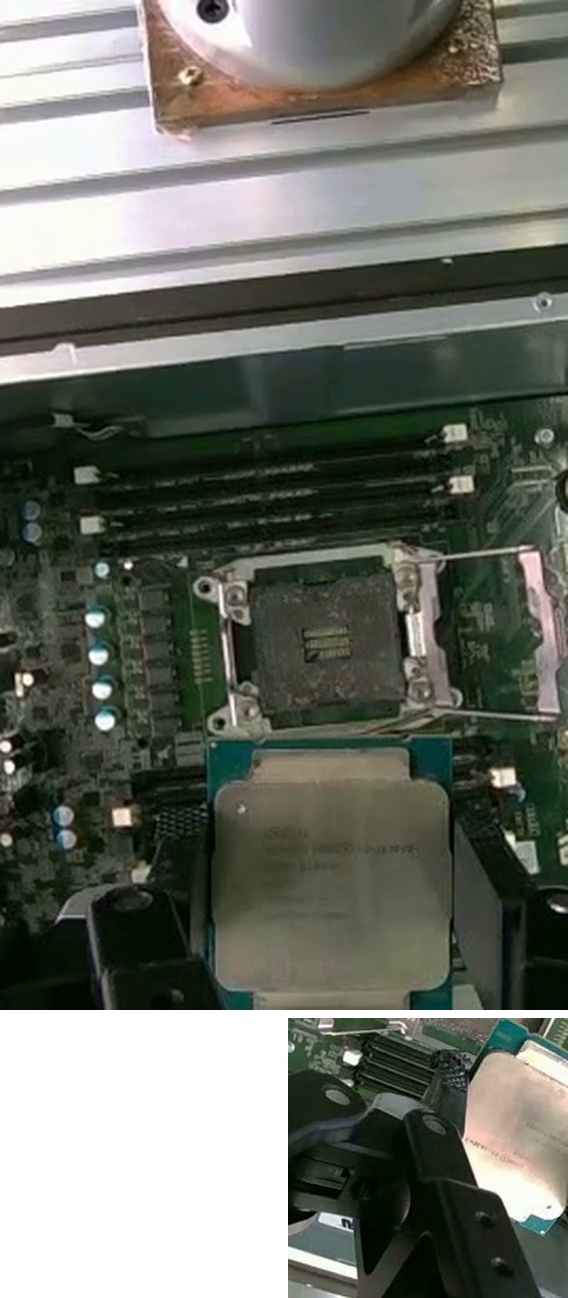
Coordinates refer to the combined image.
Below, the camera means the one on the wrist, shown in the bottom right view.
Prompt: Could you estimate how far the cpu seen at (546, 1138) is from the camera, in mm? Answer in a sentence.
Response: The depth of the cpu seen at (546, 1138) is 142mm.

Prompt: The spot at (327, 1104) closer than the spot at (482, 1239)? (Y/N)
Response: N

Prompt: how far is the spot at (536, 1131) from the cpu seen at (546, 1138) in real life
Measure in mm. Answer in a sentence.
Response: The distance from the cpu seen at (546, 1138) to the spot at (536, 1131) is 3mm.

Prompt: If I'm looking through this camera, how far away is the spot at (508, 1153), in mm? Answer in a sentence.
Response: Relative to the camera, the spot at (508, 1153) sits at a depth of 145mm.

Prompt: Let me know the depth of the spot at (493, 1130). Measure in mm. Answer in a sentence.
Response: Along the camera's viewing axis, the spot at (493, 1130) is 143mm out.

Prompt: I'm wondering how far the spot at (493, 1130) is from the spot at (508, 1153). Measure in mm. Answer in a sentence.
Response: The Euclidean distance from the spot at (508, 1153) to the spot at (493, 1130) measures 8mm.

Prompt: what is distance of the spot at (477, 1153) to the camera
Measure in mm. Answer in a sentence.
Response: In camera coordinates, the spot at (477, 1153) has a depth of 146mm.

